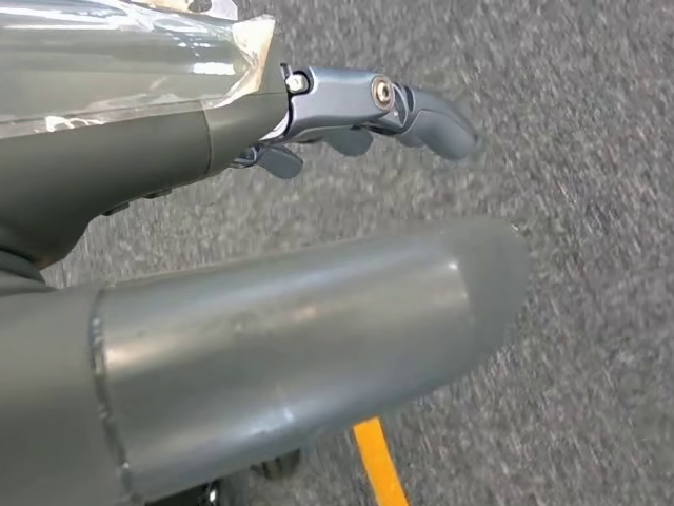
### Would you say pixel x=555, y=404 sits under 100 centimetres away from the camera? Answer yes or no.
yes

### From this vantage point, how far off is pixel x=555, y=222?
51.4 centimetres

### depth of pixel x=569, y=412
48.5 centimetres

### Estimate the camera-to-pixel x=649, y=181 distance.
48.5 centimetres

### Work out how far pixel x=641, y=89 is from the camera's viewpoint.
49.8 centimetres

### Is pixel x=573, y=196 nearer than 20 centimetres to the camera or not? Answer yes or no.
no

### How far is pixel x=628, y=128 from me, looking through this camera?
49.9 centimetres

